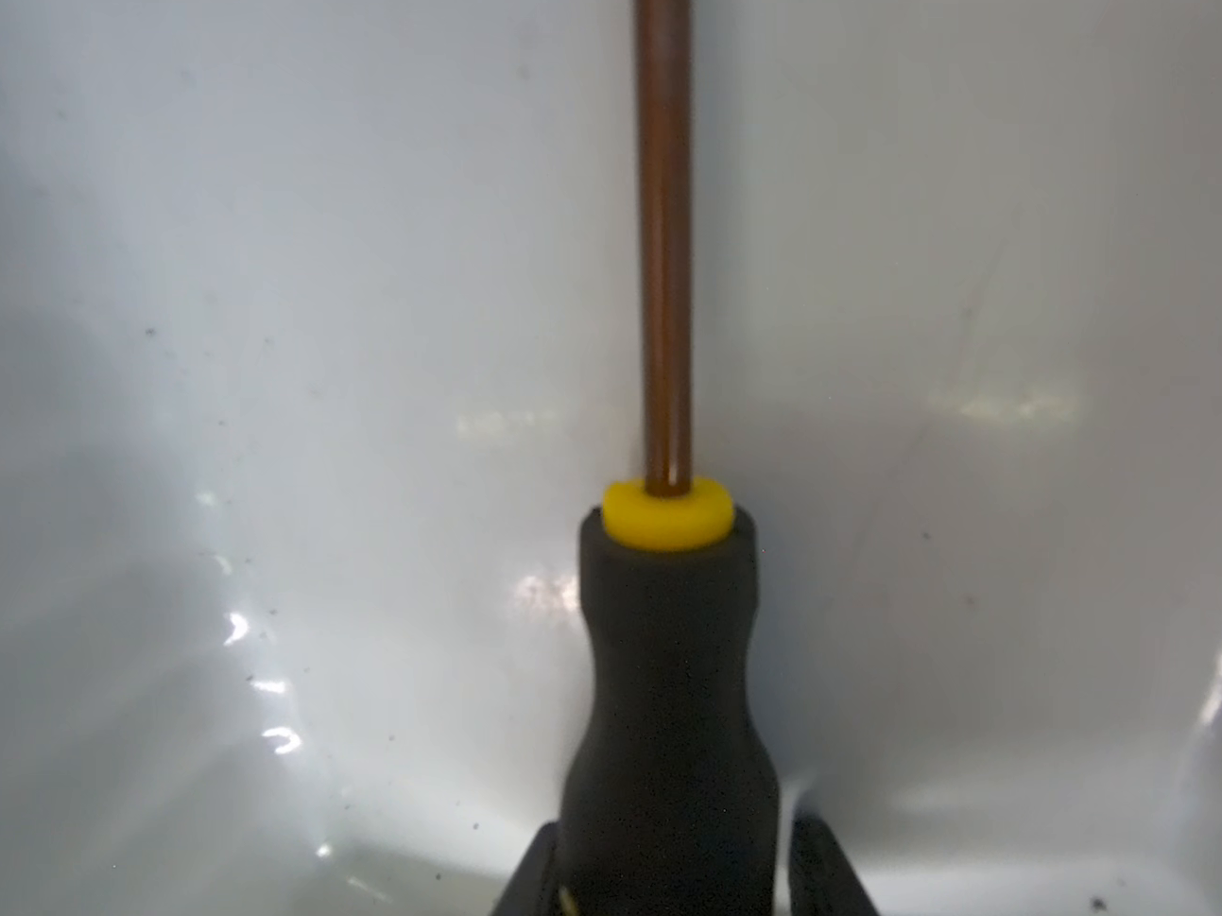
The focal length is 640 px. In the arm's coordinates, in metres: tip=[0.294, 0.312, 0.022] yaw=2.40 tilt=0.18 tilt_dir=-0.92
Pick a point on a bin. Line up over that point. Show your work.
Bin: pixel (203, 237)
Where the gripper would land: (692, 857)
Gap right in the image ≈ -0.055 m
Gap up in the image ≈ 0.080 m
Image right, in the arm's axes = (cos(yaw), sin(yaw)) = (cos(2.40), sin(2.40)) = (-0.737, 0.675)
Image up, in the arm's axes = (-sin(yaw), cos(yaw)) = (-0.675, -0.737)
Move = gap right × image right + gap up × image up = -0.055 × (-0.737, 0.675) + 0.080 × (-0.675, -0.737) = (-0.013, -0.096) m
New position = tip + move = (0.294, 0.312) + (-0.013, -0.096) = (0.281, 0.216) m
Length of the move = √((-0.013)² + (-0.096)²) = 0.097 m
Lined up already (within 0.02 m)? 0.097 ≥ 0.02, so no
